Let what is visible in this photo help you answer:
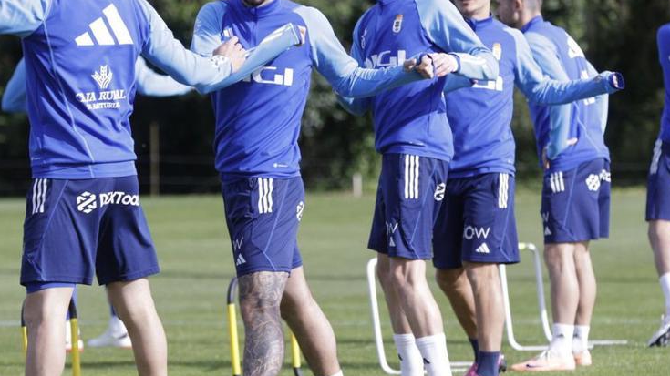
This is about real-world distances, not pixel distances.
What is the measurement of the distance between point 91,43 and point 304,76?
197 cm

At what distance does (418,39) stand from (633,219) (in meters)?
41.6

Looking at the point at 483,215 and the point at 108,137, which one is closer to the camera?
the point at 108,137

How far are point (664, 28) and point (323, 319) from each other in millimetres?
8471

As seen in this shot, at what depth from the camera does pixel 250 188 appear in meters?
14.4

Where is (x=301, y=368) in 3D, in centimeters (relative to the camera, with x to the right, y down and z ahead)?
(-23, 125, 2127)

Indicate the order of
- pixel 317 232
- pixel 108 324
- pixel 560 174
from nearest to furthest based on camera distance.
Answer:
pixel 560 174, pixel 108 324, pixel 317 232

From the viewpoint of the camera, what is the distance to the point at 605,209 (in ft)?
71.5

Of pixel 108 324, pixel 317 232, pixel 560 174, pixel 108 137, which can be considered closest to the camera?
pixel 108 137

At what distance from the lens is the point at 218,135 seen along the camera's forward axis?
14.8 m

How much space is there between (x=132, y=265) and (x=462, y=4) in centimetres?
561

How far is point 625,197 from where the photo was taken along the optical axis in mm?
73285

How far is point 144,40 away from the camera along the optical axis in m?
13.5

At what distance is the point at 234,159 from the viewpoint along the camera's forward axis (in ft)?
47.6

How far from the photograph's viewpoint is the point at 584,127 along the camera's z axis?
68.9ft

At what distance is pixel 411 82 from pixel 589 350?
754 centimetres

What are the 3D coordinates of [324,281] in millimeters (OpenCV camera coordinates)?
(-124, 1158, 37850)

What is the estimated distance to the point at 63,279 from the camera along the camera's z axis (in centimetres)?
1289

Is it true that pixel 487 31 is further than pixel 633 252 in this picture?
No

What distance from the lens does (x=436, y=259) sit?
18480 millimetres

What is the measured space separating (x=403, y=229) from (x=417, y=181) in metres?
0.26

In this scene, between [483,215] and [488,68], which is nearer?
[488,68]

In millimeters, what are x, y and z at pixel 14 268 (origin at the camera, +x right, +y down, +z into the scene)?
(-4671, 1168, 44604)
